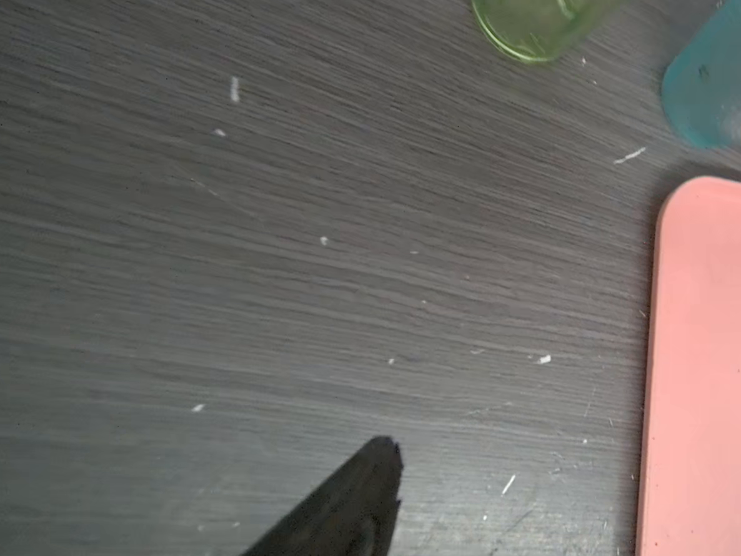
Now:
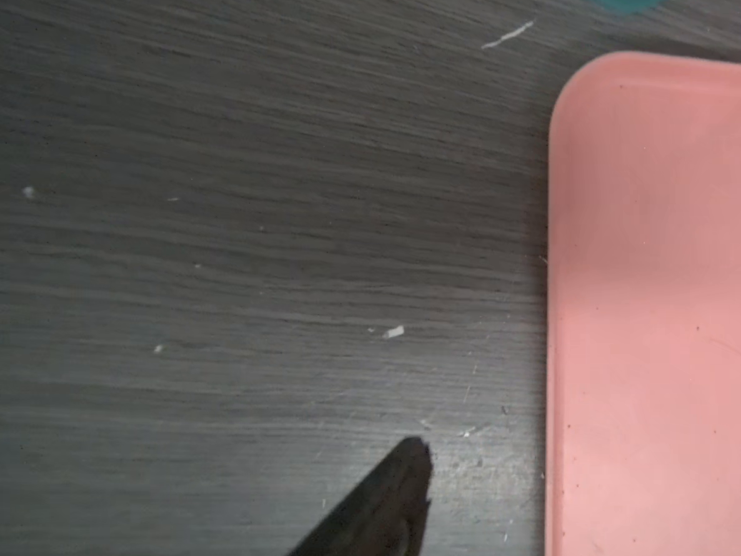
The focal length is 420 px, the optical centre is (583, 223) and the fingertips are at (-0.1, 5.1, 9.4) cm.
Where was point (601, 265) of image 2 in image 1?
[682, 318]
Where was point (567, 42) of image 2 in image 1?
[665, 163]
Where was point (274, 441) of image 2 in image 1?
[458, 438]
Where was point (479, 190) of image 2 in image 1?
[605, 261]
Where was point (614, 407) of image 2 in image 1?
[683, 426]
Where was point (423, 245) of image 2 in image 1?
[567, 297]
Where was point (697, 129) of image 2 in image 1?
out of view
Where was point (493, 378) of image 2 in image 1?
[604, 399]
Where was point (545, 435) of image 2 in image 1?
[640, 444]
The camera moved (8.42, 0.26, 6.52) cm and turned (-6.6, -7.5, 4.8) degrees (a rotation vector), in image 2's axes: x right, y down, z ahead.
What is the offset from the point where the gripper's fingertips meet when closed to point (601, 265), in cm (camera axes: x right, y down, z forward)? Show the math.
Same point in image 1: (682, 318)
Lens distortion: small
Corrected for the turn = (682, 318) rotated by (6.6, 7.5, -4.8) degrees = (746, 260)
Parallax in x = 746 - 601 = 145 px
Pixels from centre = 746 - 583 = 163 px
Depth = (focal length × move right - pixels from centre × move ahead) / parallax = (420 × 8.42 - 163 × 6.52) / 145 = (3536.4 - 1062.76) / 145 = 2473.64 / 145 = 17.1 cm
Right of the camera = (x - centre x) × depth / focal length = (601 - 583) × 17.1 / 420 = 0.7 cm
Down from the camera = (y - centre y) × depth / focal length = (265 - 223) × 17.1 / 420 = 1.7 cm
From the fingertips = (right, down, depth) - fingertips = (0.7, 1.7, 17.1) - (-0.1, 5.1, 9.4) = (0.8, -3.4, 7.7) cm
Between the fingers? no
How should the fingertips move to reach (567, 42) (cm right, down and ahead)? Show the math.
Same point in image 1: (665, 163)
Lens distortion: small
Corrected for the turn = (665, 163) rotated by (6.6, 7.5, -4.8) degrees = (719, 100)
Parallax in x = 719 - 567 = 152 px
Pixels from centre = 719 - 583 = 136 px
Depth = (focal length × move right - pixels from centre × move ahead) / parallax = (420 × 8.42 - 136 × 6.52) / 152 = (3536.4 - 886.72) / 152 = 2649.68 / 152 = 17.4 cm
Right of the camera ≈ -0.7 cm
Down from the camera ≈ -7.0 cm
From the fingertips = (right, down, depth) - fingertips = (-0.7, -7.0, 17.4) - (-0.1, 5.1, 9.4) = (-0.6, -12.1, 8.0) cm
Between the fingers? no
